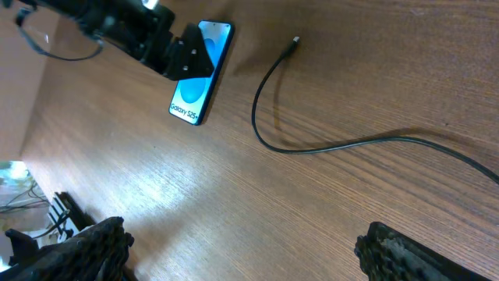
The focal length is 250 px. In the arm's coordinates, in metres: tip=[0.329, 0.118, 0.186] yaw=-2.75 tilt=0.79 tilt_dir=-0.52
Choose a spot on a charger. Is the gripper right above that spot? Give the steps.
Charger: at (253, 117)
Where the gripper would land: (349, 201)
Offset right in the image ~ -0.104 m
Offset up in the image ~ 0.099 m
Image right, in the arm's axes = (cos(yaw), sin(yaw)) = (cos(-2.75), sin(-2.75)) = (-0.924, -0.382)
Image up, in the arm's axes = (-sin(yaw), cos(yaw)) = (0.382, -0.924)
Move = offset right * image right + offset up * image up = -0.104 * (-0.924, -0.382) + 0.099 * (0.382, -0.924) = (0.134, -0.052) m
New position = tip + move = (0.329, 0.118) + (0.134, -0.052) = (0.463, 0.066) m
Distance to move = sqrt(0.134**2 + (-0.052)**2) = 0.144 m
Lined up (within 0.02 m)? 0.144 >= 0.02, so no
